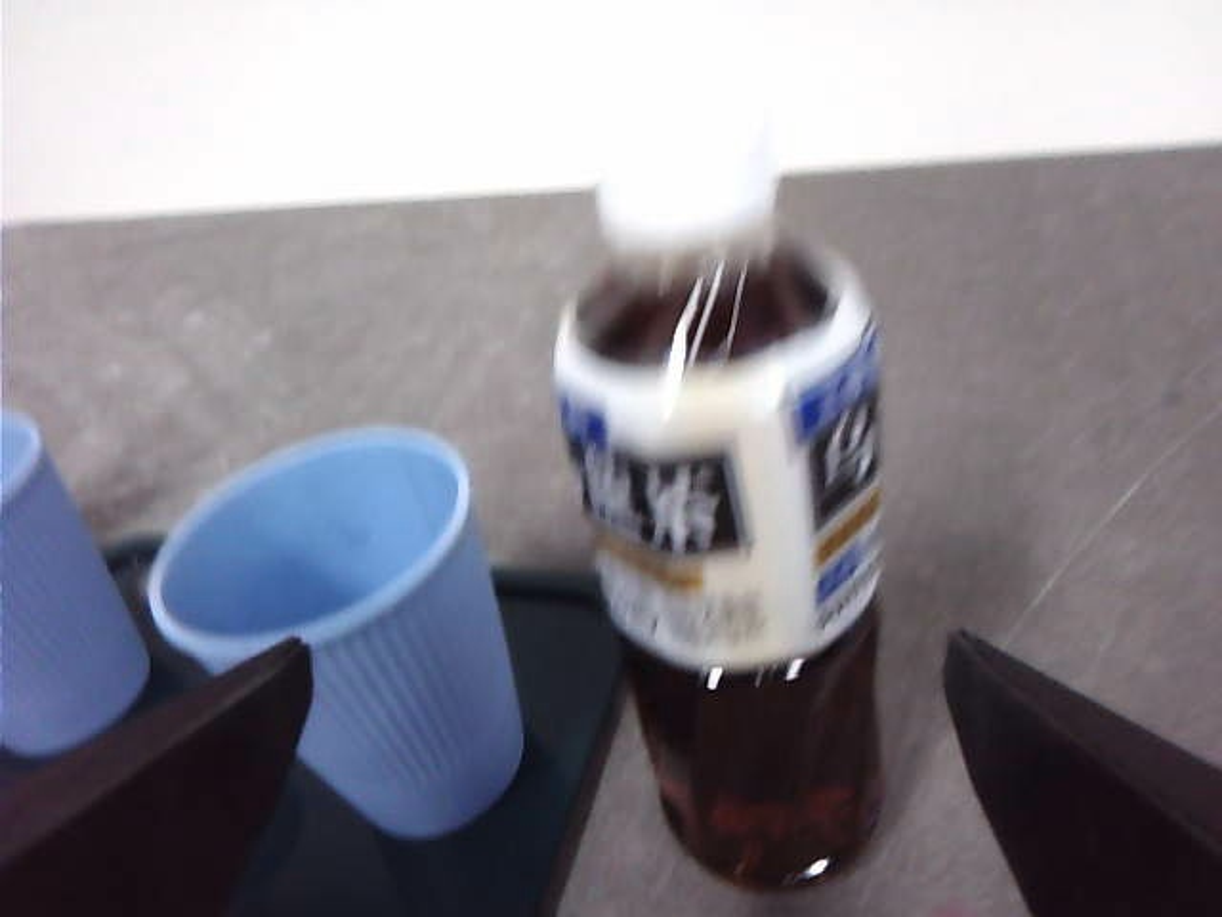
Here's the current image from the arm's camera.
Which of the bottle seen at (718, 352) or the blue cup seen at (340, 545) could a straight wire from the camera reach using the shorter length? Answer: the bottle
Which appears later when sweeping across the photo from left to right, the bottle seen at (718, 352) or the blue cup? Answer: the bottle
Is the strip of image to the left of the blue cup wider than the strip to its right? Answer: no
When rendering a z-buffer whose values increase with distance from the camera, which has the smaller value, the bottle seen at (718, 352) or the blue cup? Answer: the bottle
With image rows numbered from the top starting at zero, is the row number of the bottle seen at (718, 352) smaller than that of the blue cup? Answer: yes
